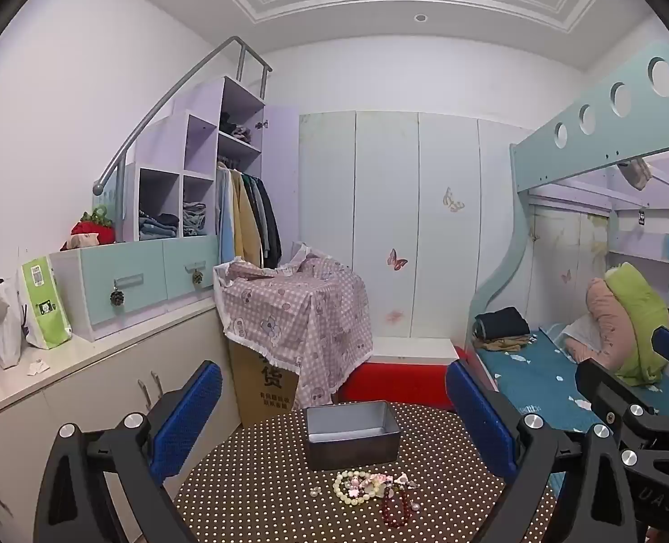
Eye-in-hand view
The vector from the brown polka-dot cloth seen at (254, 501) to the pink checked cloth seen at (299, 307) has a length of 0.78 m.
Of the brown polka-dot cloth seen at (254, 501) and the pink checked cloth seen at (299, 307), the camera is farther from the pink checked cloth.
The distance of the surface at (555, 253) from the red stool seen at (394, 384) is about 1.37 m.
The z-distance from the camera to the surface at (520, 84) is 1.34 m.
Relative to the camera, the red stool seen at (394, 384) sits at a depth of 1.44 m.
